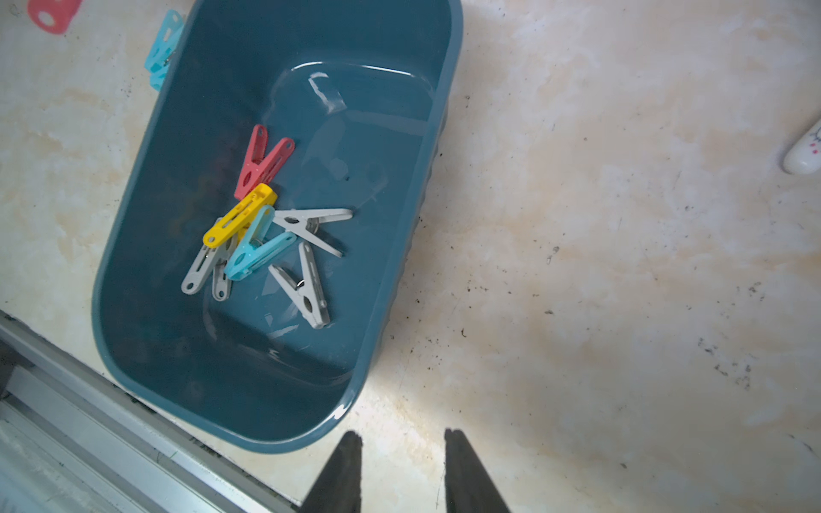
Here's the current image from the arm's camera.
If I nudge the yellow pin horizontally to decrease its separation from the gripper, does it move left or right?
Right
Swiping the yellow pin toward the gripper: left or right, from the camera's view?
Right
